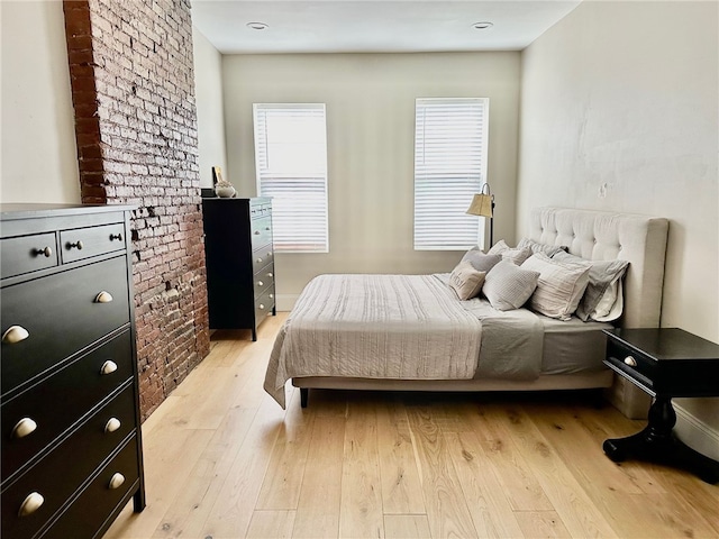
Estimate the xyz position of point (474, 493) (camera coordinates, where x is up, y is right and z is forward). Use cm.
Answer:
(-96, 50, 200)

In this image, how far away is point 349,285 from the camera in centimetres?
360

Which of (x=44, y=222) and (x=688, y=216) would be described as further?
(x=688, y=216)

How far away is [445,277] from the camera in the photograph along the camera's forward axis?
4020mm

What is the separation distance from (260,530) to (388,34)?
3986mm

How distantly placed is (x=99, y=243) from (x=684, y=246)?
2629 millimetres

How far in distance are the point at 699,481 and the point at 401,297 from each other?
1.85 metres

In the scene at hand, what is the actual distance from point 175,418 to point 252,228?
1.72 m

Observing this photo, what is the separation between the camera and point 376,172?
195 inches

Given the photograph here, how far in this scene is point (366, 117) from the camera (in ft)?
16.0

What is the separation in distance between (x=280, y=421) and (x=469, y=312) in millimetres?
1284

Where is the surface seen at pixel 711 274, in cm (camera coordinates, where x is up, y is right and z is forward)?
(-2, 164, 217)

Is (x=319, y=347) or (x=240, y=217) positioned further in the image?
(x=240, y=217)

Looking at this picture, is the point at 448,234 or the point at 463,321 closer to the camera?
the point at 463,321

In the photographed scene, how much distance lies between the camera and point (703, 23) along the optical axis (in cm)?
219

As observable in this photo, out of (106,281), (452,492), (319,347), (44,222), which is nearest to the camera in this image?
(44,222)

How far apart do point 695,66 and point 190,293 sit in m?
3.26

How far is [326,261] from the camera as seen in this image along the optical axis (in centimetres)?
513

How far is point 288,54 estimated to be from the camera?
4762mm

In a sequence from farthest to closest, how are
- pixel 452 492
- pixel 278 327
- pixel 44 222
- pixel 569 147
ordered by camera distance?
pixel 278 327
pixel 569 147
pixel 452 492
pixel 44 222

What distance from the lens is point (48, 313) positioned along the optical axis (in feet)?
4.31

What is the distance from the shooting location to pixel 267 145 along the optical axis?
196 inches

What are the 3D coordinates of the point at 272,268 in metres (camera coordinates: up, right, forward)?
(0.01, -0.90, 4.78)
